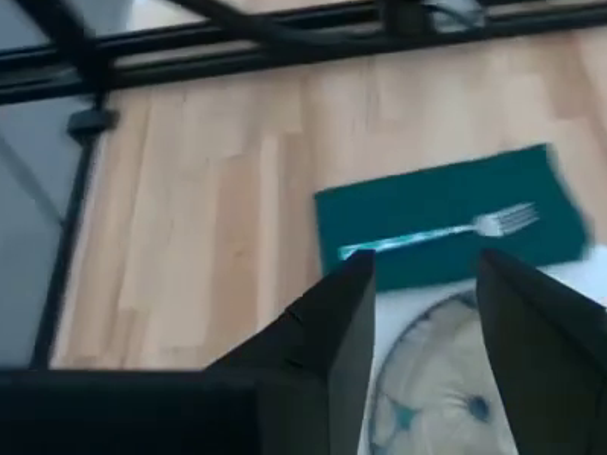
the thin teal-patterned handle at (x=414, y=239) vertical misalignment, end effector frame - 5.9 inches down
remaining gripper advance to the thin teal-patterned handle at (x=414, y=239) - 12.2 inches
